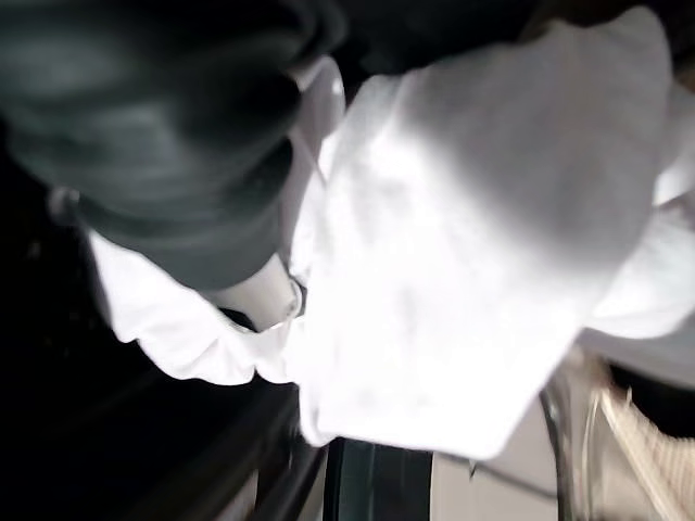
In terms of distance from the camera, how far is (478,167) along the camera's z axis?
0.275 feet

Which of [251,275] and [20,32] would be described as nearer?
[20,32]

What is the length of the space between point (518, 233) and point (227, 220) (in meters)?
0.073

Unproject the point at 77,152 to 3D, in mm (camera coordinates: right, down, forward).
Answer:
(-48, -23, 65)

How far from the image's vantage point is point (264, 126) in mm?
69

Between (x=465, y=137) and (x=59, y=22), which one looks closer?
(x=59, y=22)

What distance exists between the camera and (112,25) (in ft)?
0.151

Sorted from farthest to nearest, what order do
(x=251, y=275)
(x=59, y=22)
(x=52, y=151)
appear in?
1. (x=251, y=275)
2. (x=52, y=151)
3. (x=59, y=22)

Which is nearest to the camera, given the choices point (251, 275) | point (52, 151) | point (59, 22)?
point (59, 22)

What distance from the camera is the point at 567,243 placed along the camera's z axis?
8.6cm

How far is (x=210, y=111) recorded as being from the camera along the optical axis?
61 mm

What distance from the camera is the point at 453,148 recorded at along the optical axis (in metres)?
0.083

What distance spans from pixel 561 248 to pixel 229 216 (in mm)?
82

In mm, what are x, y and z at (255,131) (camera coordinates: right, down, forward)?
(-15, -29, 68)

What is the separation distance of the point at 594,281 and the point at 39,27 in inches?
4.68

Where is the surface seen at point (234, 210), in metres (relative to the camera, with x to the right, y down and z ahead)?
(-0.023, -0.016, 0.080)

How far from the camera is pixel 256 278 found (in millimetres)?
101

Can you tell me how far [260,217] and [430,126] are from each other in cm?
4.7

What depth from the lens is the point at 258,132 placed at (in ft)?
0.225

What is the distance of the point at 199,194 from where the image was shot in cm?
7.3

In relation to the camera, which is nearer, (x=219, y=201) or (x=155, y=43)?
(x=155, y=43)

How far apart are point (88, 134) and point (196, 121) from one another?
0.063 ft
